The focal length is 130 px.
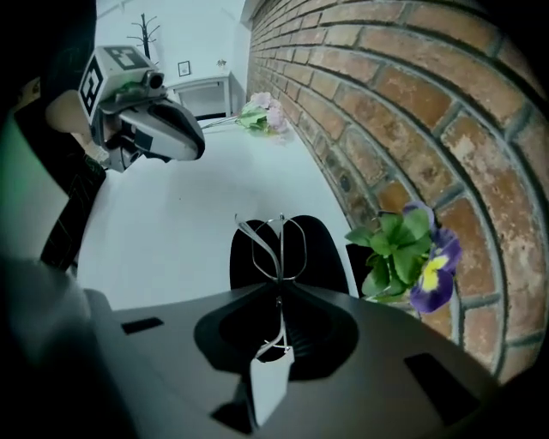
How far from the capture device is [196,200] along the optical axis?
202mm

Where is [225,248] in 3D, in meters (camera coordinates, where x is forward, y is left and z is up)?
(0.176, 0.076, -0.043)

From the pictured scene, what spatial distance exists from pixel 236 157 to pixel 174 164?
143 millimetres

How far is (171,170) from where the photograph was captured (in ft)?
0.731

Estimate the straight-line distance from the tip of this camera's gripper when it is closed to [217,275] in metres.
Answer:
0.094

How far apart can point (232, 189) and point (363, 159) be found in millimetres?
227

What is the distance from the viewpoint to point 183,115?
0.115m

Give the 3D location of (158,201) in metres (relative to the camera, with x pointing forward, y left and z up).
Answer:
(0.188, 0.222, 0.031)

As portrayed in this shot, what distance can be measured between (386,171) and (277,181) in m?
0.184

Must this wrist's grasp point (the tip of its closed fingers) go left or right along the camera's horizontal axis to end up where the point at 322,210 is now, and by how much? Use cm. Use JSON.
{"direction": "right", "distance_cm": 8.9}

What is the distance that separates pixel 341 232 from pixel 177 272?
272mm

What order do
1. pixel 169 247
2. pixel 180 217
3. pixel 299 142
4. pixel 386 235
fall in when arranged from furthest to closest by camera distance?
1. pixel 299 142
2. pixel 180 217
3. pixel 169 247
4. pixel 386 235

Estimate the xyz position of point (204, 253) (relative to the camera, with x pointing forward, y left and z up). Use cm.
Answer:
(16.8, 10.5, -5.0)

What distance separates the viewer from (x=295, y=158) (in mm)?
292

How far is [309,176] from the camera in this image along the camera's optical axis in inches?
10.67

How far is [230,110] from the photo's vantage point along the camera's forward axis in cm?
122.0

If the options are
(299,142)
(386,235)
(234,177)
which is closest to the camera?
(386,235)

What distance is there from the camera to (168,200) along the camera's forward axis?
0.634 ft

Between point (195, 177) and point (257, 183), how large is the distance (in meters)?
0.125

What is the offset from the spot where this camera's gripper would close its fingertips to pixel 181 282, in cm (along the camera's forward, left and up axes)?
(3.7, 12.7, -3.6)

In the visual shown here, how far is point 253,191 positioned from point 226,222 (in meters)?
0.073

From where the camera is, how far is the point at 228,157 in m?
0.259

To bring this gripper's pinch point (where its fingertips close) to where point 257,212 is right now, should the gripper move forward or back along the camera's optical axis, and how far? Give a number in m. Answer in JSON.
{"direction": "forward", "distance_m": 0.104}

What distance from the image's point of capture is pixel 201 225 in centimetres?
18.5

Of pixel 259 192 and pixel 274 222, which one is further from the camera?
pixel 259 192

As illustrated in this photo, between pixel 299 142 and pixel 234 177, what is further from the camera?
pixel 299 142
